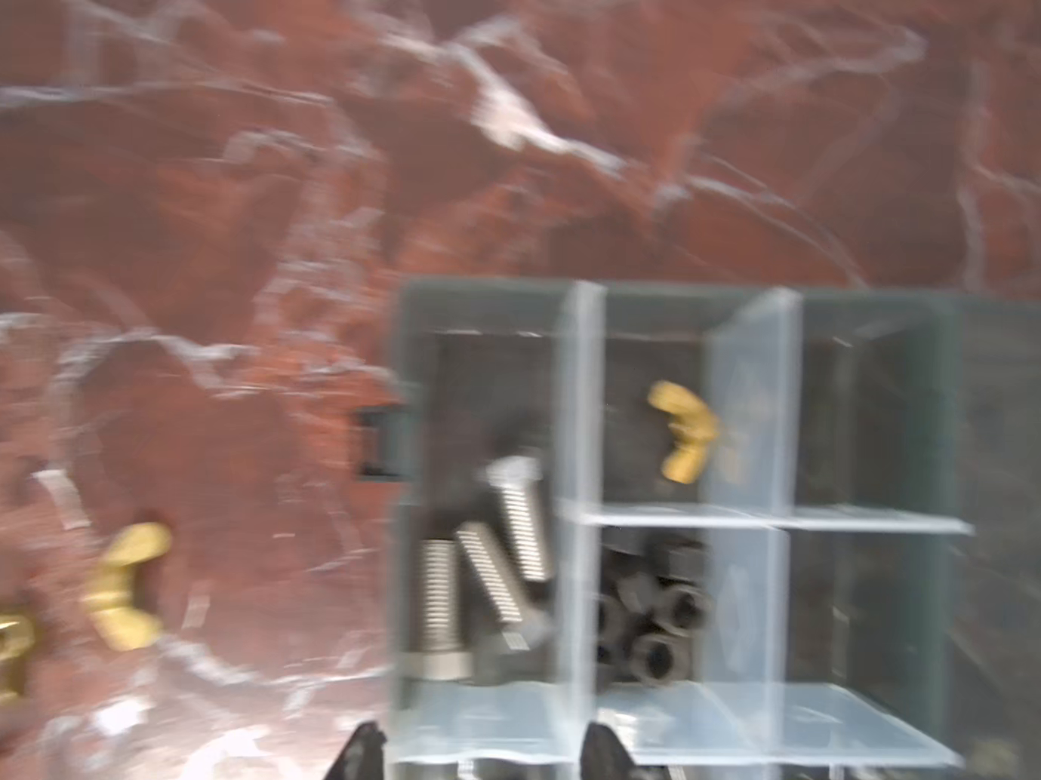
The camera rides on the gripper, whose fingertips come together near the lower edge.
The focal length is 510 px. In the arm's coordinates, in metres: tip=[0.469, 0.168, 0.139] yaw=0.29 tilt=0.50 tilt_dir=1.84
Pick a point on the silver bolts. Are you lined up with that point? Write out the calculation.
Silver bolts: pixel (500, 581)
Where the gripper would land: (481, 593)
Error right in the picture ≈ 0.007 m
Error up in the picture ≈ 0.007 m
Picture right, in the arm's axes = (cos(yaw), sin(yaw)) = (cos(0.29), sin(0.29)) = (0.958, 0.286)
Picture up, in the arm's axes = (-sin(yaw), cos(yaw)) = (-0.286, 0.958)
Move = error right × picture right + error up × picture up = 0.007 × (0.958, 0.286) + 0.007 × (-0.286, 0.958) = (0.005, 0.009) m
Target = tip + move = (0.469, 0.168) + (0.005, 0.009) = (0.474, 0.177) m
Length of the move = √(0.005² + 0.009²) = 0.010 m
Lined up (within 0.02 m)? 0.010 < 0.02, so yes
